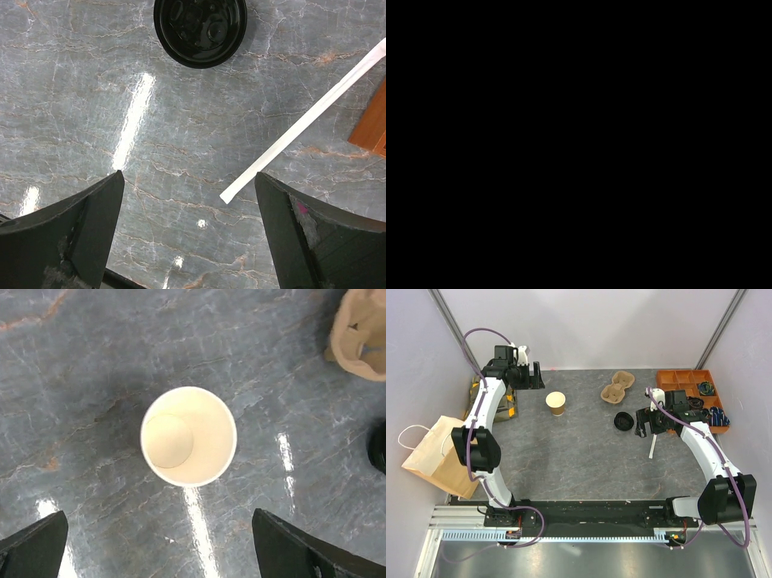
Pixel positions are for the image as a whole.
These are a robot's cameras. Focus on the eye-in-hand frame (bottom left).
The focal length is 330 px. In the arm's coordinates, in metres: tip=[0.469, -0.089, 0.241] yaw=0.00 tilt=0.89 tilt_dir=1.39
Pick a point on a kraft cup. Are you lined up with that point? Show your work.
Kraft cup: pixel (188, 436)
Spot straight below the gripper: (120, 492)
Error right in the image ≈ 0.080 m
Error up in the image ≈ 0.064 m
Image right, in the arm's axes = (cos(yaw), sin(yaw)) = (cos(0.00), sin(0.00)) = (1.000, 0.000)
Image up, in the arm's axes = (-sin(yaw), cos(yaw)) = (0.000, 1.000)
Move = error right × image right + error up × image up = 0.080 × (1.000, 0.000) + 0.064 × (0.000, 1.000) = (0.080, 0.064) m
Goal = tip + move = (0.469, -0.089) + (0.080, 0.064) = (0.549, -0.025) m
Distance to move = √(0.080² + 0.064²) = 0.102 m
Lined up (within 0.02 m)? 0.102 ≥ 0.02, so no
